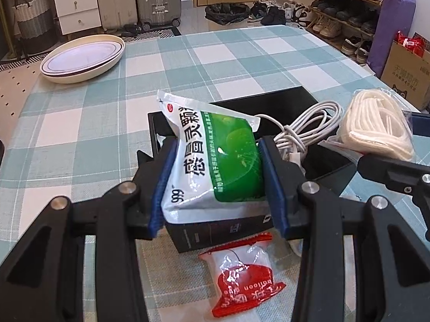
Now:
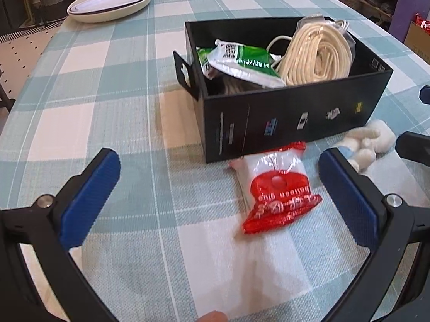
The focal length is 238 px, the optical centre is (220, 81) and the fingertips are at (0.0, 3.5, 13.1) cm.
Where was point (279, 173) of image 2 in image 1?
[244, 267]
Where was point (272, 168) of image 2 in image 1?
[238, 264]
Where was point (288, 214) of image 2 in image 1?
[252, 302]
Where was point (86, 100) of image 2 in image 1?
[64, 181]
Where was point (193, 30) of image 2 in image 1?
[155, 122]
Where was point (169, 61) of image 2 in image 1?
[141, 137]
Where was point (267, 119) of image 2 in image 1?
[230, 225]
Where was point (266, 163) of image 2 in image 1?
[232, 261]
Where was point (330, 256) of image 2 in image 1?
out of view
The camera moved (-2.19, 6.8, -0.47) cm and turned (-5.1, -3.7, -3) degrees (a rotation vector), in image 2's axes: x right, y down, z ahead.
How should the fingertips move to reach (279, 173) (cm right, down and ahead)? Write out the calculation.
In image 1: (244, 267)
Lens distortion: too large to triangulate
Depth by eye ≈ 16.0 cm
Right of the camera ≈ 4.3 cm
Down from the camera ≈ 6.8 cm
Offset = (right, down, depth) − fingertips = (4.3, 6.8, 16.0) − (0.0, 3.5, 13.1) = (4.3, 3.3, 2.9) cm
Is that point where the fingertips would close? no
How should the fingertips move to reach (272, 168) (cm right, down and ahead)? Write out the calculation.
In image 1: (238, 264)
Lens distortion: too large to triangulate
Depth by eye ≈ 16.4 cm
Right of the camera ≈ 3.9 cm
Down from the camera ≈ 6.5 cm
Offset = (right, down, depth) − fingertips = (3.9, 6.5, 16.4) − (0.0, 3.5, 13.1) = (3.9, 3.0, 3.3) cm
Is that point where the fingertips would close? no
